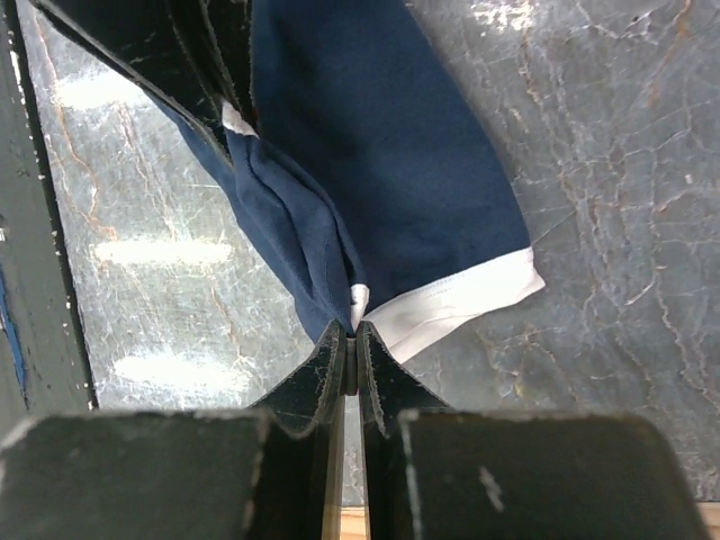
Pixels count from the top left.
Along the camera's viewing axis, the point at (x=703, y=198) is 14 centimetres out.
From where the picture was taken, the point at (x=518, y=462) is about 3 centimetres away.
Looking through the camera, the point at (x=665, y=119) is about 14 centimetres away.
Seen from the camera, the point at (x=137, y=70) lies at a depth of 10 centimetres.
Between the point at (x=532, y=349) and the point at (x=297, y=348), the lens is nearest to the point at (x=532, y=349).
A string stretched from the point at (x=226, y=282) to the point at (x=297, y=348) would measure 5 centimetres.
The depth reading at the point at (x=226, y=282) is 22 centimetres.
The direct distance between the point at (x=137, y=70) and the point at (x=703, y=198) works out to 17 centimetres.
